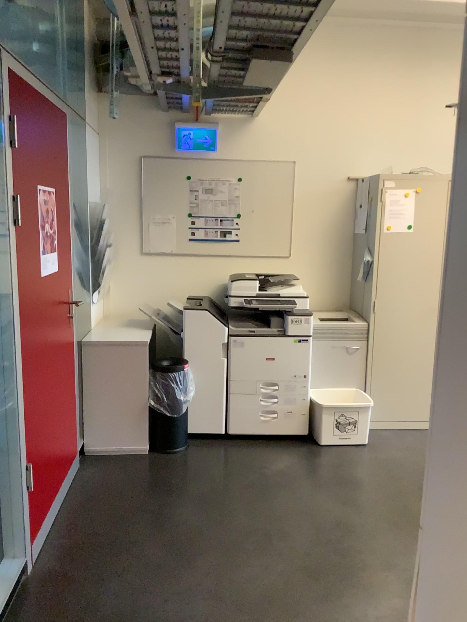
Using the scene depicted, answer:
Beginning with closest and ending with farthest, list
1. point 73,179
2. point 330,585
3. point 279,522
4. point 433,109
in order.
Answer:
point 330,585 < point 279,522 < point 73,179 < point 433,109

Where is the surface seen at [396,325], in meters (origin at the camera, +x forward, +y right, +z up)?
(3.82, 1.21, -0.16)

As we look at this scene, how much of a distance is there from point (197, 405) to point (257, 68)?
2.21m

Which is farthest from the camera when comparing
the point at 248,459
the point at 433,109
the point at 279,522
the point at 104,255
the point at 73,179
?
the point at 433,109

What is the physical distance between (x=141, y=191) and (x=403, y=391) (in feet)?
8.27

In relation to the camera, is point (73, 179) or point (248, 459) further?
point (248, 459)

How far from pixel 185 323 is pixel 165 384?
491 mm

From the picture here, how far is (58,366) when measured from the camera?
2709mm

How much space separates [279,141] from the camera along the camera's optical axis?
4.03 meters

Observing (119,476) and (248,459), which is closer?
(119,476)

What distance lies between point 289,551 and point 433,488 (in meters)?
1.03

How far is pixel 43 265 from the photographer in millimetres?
2426

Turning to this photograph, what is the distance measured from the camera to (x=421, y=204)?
370 cm

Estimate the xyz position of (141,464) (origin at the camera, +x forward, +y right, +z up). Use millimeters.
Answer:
(3270, -579, -1013)

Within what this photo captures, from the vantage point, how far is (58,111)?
265cm

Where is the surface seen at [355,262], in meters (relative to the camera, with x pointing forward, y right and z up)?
(4.23, 1.00, 0.34)

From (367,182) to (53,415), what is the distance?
290 cm

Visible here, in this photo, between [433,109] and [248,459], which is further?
[433,109]

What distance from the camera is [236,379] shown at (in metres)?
3.60

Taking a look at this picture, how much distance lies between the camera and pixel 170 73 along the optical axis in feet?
9.09

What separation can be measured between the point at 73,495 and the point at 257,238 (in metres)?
2.31

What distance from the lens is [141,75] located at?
9.38 feet

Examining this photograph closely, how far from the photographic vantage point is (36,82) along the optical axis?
2293 millimetres
